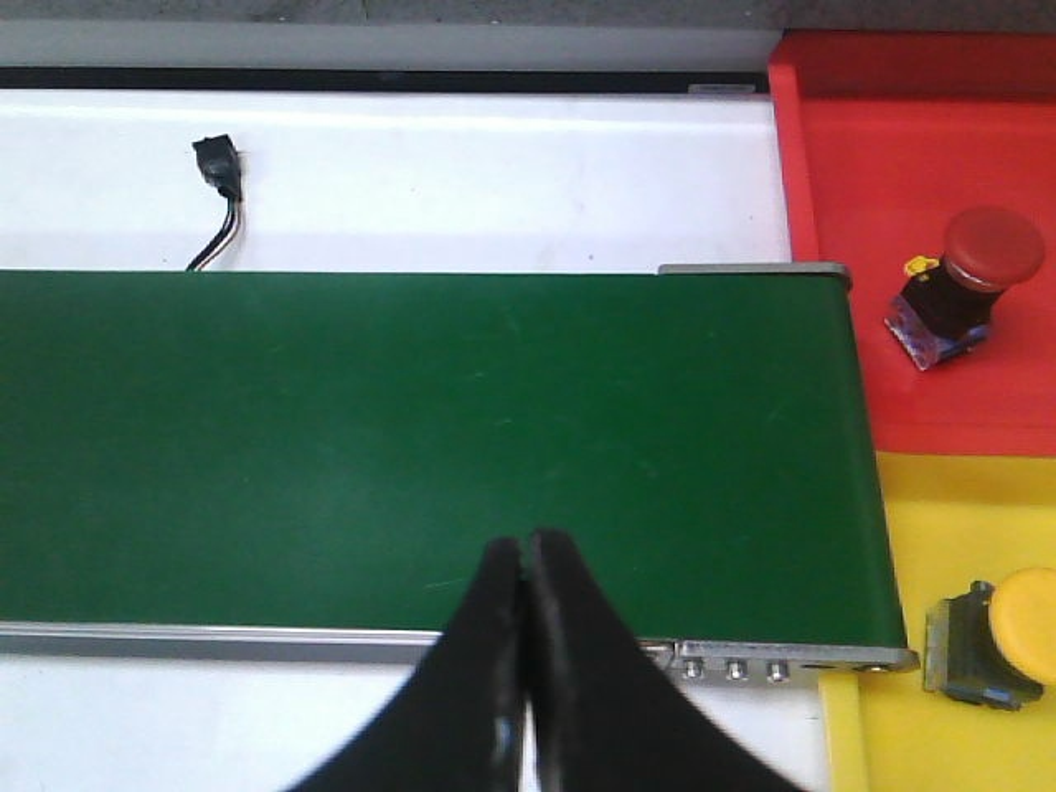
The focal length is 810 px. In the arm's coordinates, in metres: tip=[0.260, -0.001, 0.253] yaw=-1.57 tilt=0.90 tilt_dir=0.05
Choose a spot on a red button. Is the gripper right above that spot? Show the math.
Red button: at (995, 246)
Where the gripper would land: (575, 745)
Error right in the picture ≈ 0.177 m
Error up in the picture ≈ 0.180 m
Picture right, in the arm's axes = (cos(yaw), sin(yaw)) = (cos(-1.57), sin(-1.57)) = (0.001, -1.000)
Picture up, in the arm's axes = (-sin(yaw), cos(yaw)) = (1.000, 0.001)
Move = error right × picture right + error up × picture up = 0.177 × (0.001, -1.000) + 0.180 × (1.000, 0.001) = (0.180, -0.177) m
New position = tip + move = (0.260, -0.001) + (0.180, -0.177) = (0.440, -0.178) m
Length of the move = √(0.180² + (-0.177)²) = 0.252 m
Lined up (within 0.02 m)? 0.252 ≥ 0.02, so no
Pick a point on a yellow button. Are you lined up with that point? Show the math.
Yellow button: at (1025, 598)
Where the gripper would land: (575, 745)
Error right in the picture ≈ 0.149 m
Error up in the picture ≈ 0.041 m
Picture right, in the arm's axes = (cos(yaw), sin(yaw)) = (cos(-1.57), sin(-1.57)) = (0.001, -1.000)
Picture up, in the arm's axes = (-sin(yaw), cos(yaw)) = (1.000, 0.001)
Move = error right × picture right + error up × picture up = 0.149 × (0.001, -1.000) + 0.041 × (1.000, 0.001) = (0.041, -0.149) m
New position = tip + move = (0.260, -0.001) + (0.041, -0.149) = (0.301, -0.150) m
Length of the move = √(0.041² + (-0.149)²) = 0.155 m
Lined up (within 0.02 m)? 0.155 ≥ 0.02, so no
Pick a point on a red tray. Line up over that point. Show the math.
Red tray: at (908, 131)
Where the gripper would land: (575, 745)
Error right in the picture ≈ 0.197 m
Error up in the picture ≈ 0.317 m
Picture right, in the arm's axes = (cos(yaw), sin(yaw)) = (cos(-1.57), sin(-1.57)) = (0.001, -1.000)
Picture up, in the arm's axes = (-sin(yaw), cos(yaw)) = (1.000, 0.001)
Move = error right × picture right + error up × picture up = 0.197 × (0.001, -1.000) + 0.317 × (1.000, 0.001) = (0.317, -0.197) m
New position = tip + move = (0.260, -0.001) + (0.317, -0.197) = (0.577, -0.198) m
Length of the move = √(0.317² + (-0.197)²) = 0.373 m
Already lined up (within 0.02 m)? 0.373 ≥ 0.02, so no
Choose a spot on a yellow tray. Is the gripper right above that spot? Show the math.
Yellow tray: at (969, 518)
Where the gripper would land: (575, 745)
Error right in the picture ≈ 0.172 m
Error up in the picture ≈ 0.095 m
Picture right, in the arm's axes = (cos(yaw), sin(yaw)) = (cos(-1.57), sin(-1.57)) = (0.001, -1.000)
Picture up, in the arm's axes = (-sin(yaw), cos(yaw)) = (1.000, 0.001)
Move = error right × picture right + error up × picture up = 0.172 × (0.001, -1.000) + 0.095 × (1.000, 0.001) = (0.095, -0.172) m
New position = tip + move = (0.260, -0.001) + (0.095, -0.172) = (0.355, -0.173) m
Length of the move = √(0.095² + (-0.172)²) = 0.196 m
Lined up (within 0.02 m)? 0.196 ≥ 0.02, so no
